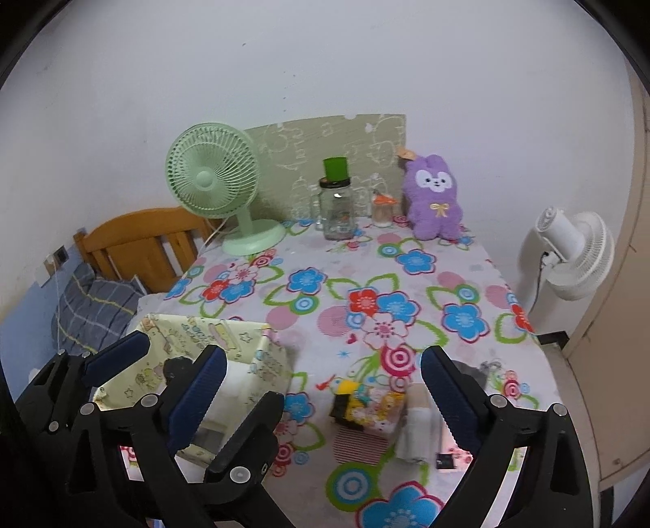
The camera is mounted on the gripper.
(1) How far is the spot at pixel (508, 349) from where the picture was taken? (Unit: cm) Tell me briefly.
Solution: Approximately 27.8 centimeters.
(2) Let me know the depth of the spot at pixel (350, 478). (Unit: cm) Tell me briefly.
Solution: Maybe 19.2 centimeters.
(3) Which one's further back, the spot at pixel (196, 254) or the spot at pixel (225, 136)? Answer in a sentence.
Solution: It's the spot at pixel (196, 254).
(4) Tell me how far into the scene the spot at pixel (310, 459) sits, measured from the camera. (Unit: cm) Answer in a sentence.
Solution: I'd estimate 21.5 centimeters.
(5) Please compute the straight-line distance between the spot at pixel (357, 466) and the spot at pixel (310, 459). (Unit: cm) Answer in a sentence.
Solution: I'd say 5.0 centimeters.
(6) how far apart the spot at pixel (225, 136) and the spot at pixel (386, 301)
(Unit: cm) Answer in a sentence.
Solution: That's roughly 41.7 centimeters.
